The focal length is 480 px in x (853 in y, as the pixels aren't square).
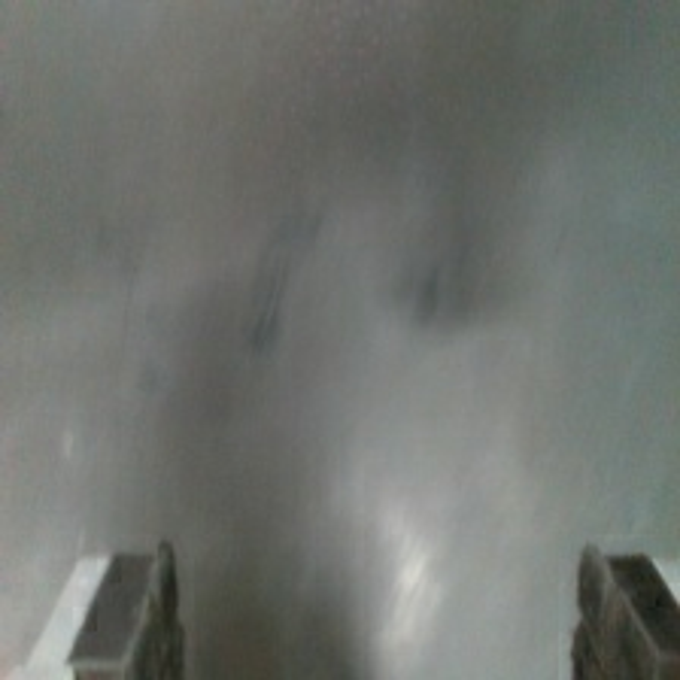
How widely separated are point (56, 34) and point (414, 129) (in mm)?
67

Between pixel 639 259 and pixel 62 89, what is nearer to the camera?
pixel 62 89

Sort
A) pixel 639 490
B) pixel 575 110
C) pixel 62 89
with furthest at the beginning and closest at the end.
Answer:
1. pixel 639 490
2. pixel 575 110
3. pixel 62 89

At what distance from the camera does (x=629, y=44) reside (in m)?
0.106

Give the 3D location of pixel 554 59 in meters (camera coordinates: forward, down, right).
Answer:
(0.103, -0.033, 0.045)

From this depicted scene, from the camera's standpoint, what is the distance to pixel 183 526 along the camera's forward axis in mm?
105

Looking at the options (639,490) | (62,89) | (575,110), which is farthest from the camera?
(639,490)

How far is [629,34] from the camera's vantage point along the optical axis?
0.105 metres

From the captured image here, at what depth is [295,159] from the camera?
0.096m

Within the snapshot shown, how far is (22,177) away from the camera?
0.285 ft

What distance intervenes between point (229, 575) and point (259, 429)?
0.021 m

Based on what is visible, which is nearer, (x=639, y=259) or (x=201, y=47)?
(x=201, y=47)

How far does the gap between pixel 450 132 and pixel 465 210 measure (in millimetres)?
10

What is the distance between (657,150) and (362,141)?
0.231ft

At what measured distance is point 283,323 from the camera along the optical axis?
10.1 cm

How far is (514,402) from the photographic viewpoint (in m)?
0.116

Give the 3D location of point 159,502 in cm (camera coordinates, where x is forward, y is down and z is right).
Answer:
(10.3, 2.0, -4.0)

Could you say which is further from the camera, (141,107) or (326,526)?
(326,526)

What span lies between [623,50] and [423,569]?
0.081 meters

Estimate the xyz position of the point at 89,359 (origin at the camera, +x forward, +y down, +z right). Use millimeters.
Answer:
(95, 3, -50)

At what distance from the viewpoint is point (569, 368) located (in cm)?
11.8

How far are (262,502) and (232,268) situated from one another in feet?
0.101

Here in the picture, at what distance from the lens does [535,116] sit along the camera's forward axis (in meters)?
0.104
